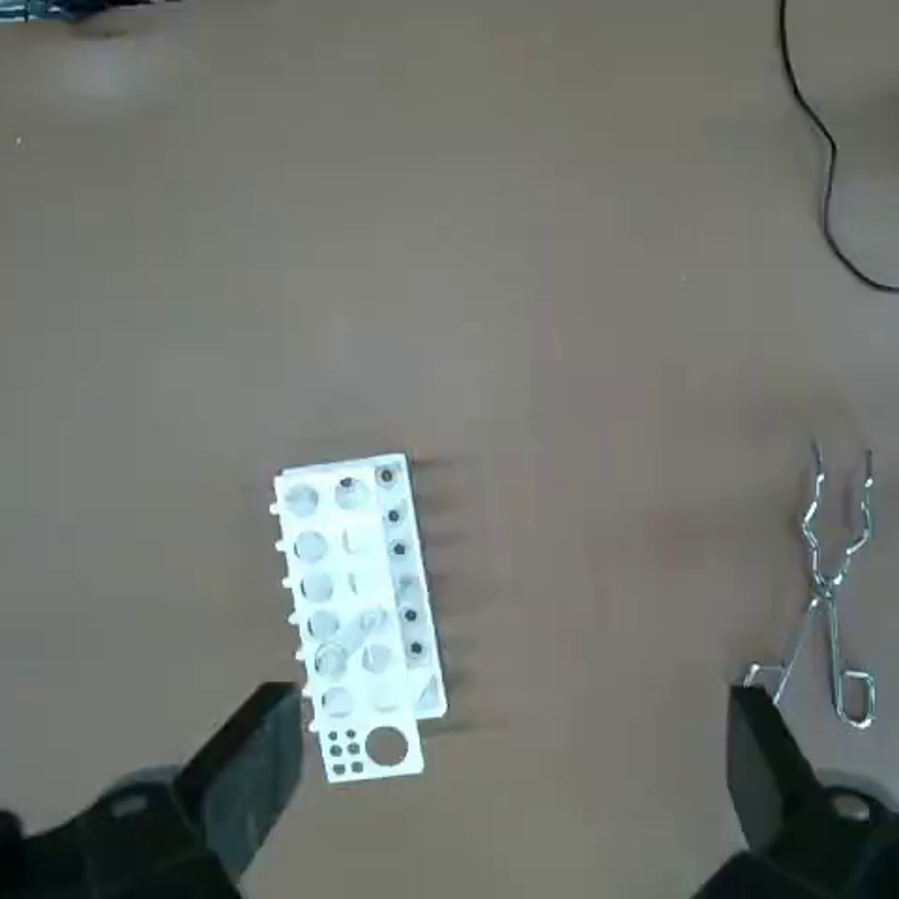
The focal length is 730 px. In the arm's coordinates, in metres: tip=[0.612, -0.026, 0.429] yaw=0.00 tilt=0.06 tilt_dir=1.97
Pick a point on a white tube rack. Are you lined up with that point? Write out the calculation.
White tube rack: at (354, 607)
Where the gripper would land: (569, 485)
Error right in the picture: about -0.147 m
Error up in the picture: about -0.076 m
Picture right, in the arm's axes = (cos(yaw), sin(yaw)) = (cos(0.00), sin(0.00)) = (1.000, 0.000)
Picture up, in the arm's axes = (-sin(yaw), cos(yaw)) = (0.000, 1.000)
Move = error right * picture right + error up * picture up = -0.147 * (1.000, 0.000) + (-0.076) * (0.000, 1.000) = (-0.147, -0.076) m
Goal = tip + move = (0.612, -0.026) + (-0.147, -0.076) = (0.465, -0.102) m
Length of the move = sqrt((-0.147)^2 + (-0.076)^2) = 0.165 m
Lined up (within 0.02 m)? 0.165 >= 0.02, so no
